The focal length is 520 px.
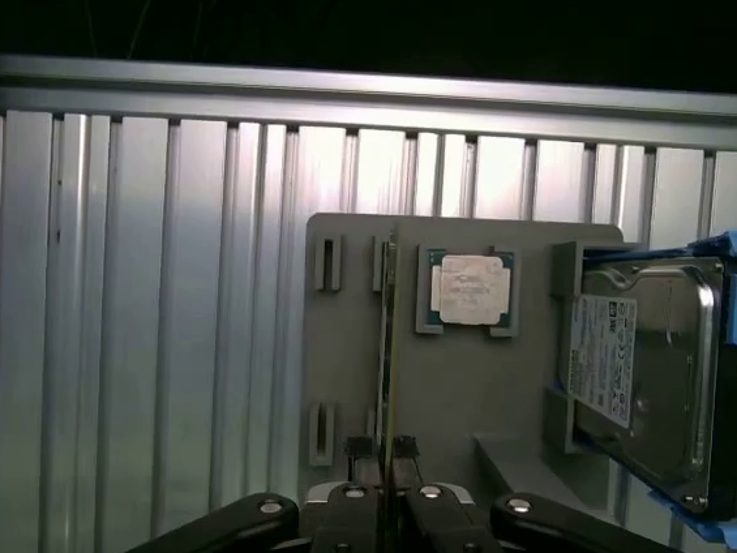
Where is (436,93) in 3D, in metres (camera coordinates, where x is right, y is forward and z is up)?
(0.045, 0.345, 0.122)

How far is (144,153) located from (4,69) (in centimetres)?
11.0

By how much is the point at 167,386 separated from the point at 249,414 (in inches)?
2.31

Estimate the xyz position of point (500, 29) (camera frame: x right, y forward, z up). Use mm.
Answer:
(269, 1066, 505)

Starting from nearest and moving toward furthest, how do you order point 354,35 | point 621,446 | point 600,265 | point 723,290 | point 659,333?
point 723,290
point 659,333
point 621,446
point 600,265
point 354,35

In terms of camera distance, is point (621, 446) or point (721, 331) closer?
point (721, 331)

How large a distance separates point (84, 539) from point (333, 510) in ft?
1.098

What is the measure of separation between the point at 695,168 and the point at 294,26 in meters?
0.907

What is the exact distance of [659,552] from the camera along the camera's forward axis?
0.276 ft

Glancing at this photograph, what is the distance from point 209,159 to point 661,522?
395 millimetres

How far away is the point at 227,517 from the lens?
0.304 feet

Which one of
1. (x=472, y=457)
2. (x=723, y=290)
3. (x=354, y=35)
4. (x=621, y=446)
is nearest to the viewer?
(x=723, y=290)

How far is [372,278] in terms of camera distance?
1.104ft

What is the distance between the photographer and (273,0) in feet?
3.484

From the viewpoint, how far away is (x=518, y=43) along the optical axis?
106.3cm

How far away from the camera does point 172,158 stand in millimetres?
347

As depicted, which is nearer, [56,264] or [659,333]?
[659,333]

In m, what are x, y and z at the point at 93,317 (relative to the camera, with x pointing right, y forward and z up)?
(-0.187, 0.343, -0.028)

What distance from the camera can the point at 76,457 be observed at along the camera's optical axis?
0.341m

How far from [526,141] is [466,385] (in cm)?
16.8

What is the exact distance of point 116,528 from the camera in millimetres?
341

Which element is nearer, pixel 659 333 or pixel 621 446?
pixel 659 333

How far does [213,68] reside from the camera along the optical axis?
34.4 cm
